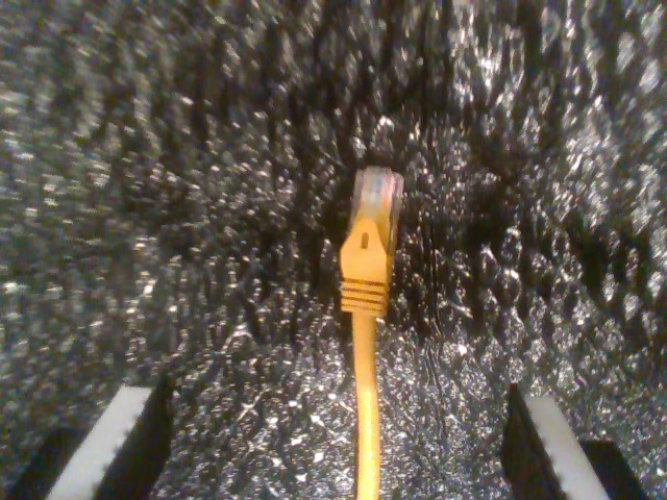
the point at (440, 65) or the point at (357, 423) farther away:
The point at (357, 423).
3D distance between the point at (357, 423) and the point at (20, 330):
9.7 centimeters.
the point at (102, 122) z distance from camera:
15.9 centimeters.
estimated depth of the point at (297, 329):
17.7 centimeters.
